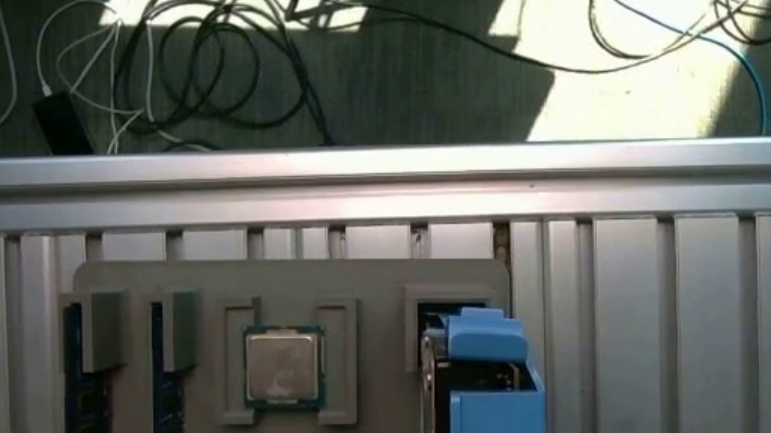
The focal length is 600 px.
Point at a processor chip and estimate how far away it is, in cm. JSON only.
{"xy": [283, 355], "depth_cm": 26.7}
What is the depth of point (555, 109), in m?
1.118
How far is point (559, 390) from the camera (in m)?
0.289
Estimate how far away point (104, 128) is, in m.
1.127
